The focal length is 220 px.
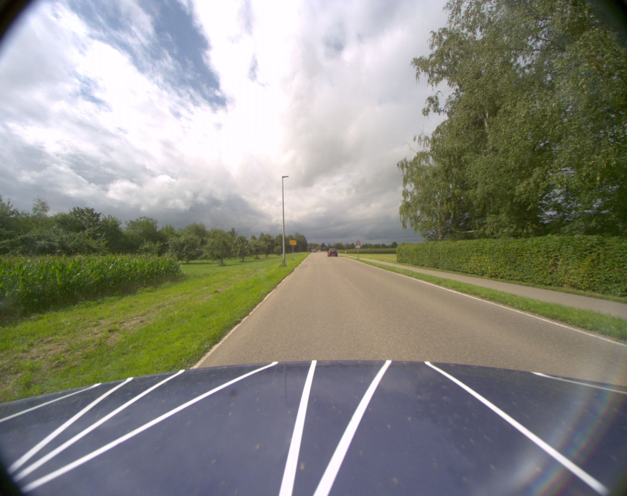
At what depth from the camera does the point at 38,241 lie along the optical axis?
19.3 metres

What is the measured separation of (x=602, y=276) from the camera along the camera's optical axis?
26.3ft

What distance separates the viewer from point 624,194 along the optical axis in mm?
8077

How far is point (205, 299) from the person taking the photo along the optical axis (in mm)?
8642

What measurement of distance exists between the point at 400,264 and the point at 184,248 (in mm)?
34998

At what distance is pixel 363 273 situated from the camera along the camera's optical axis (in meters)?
13.5

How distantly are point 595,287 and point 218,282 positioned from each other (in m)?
16.8

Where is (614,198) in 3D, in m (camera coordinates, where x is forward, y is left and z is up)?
(8.55, -11.63, 2.01)

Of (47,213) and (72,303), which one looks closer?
(72,303)

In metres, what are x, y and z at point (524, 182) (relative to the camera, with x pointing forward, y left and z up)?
(10.36, -9.87, 3.17)

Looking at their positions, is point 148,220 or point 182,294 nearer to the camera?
point 182,294

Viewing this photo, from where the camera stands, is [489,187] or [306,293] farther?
[489,187]

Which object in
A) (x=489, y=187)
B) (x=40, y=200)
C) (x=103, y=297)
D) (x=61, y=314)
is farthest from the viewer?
(x=40, y=200)

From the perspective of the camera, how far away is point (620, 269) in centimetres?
757

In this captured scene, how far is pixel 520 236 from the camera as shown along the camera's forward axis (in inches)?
555

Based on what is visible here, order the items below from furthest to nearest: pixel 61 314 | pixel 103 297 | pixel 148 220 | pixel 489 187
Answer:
pixel 148 220 > pixel 489 187 > pixel 103 297 > pixel 61 314

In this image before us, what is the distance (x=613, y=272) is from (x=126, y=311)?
54.0ft

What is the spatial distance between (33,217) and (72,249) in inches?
1104

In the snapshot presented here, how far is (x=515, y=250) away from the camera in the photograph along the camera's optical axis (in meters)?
11.4

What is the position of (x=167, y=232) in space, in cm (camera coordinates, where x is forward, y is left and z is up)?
(5951, 3981, 487)

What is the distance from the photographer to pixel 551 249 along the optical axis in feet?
31.9

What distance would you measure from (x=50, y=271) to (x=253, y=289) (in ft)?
22.4

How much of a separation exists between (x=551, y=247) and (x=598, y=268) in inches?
66.9
